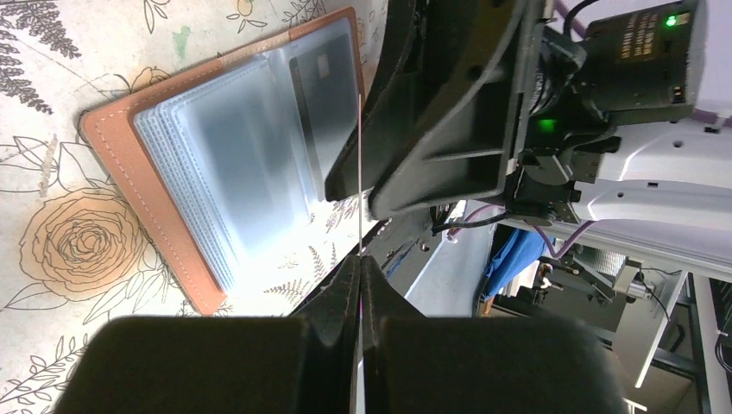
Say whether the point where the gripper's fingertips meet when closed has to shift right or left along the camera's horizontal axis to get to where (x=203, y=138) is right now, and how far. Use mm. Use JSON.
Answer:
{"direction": "left", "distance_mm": 61}

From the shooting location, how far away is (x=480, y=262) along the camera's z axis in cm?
80.7

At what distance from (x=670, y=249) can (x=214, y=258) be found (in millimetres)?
768

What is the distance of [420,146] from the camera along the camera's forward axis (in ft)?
0.553

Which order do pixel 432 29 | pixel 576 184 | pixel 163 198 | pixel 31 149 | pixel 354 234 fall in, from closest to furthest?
pixel 31 149
pixel 163 198
pixel 432 29
pixel 354 234
pixel 576 184

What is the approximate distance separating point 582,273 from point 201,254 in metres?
1.483

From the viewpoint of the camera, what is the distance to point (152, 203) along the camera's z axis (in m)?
0.142

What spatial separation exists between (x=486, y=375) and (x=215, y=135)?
0.464 ft

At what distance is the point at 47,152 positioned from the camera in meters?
0.113

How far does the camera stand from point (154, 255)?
0.500 ft

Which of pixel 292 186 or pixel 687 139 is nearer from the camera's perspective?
pixel 292 186

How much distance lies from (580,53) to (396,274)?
25.2 cm

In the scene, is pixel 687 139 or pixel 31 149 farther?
pixel 687 139

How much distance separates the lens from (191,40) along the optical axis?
0.469 ft

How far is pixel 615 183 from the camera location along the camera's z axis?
14.48 inches

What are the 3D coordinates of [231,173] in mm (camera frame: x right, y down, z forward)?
(-58, -16, 158)

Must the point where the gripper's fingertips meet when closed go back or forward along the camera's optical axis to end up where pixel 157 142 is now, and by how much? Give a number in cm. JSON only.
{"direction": "back", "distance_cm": 1.8}

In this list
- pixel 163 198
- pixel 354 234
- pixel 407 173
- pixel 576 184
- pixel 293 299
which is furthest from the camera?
pixel 576 184

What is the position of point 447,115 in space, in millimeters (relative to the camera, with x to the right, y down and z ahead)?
(36, -44, 168)

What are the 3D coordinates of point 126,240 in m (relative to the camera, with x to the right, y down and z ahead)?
(-0.092, 0.011, 0.140)

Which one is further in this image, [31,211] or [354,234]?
[354,234]

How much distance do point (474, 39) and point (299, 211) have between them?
4.85 inches

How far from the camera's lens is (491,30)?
0.163 metres

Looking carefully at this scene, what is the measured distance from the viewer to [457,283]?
2.157ft

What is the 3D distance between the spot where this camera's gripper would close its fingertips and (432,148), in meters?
0.064

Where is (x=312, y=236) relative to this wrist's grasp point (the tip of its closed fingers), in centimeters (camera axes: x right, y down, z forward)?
(-3.4, -0.2, 9.7)

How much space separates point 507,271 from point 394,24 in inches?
32.53
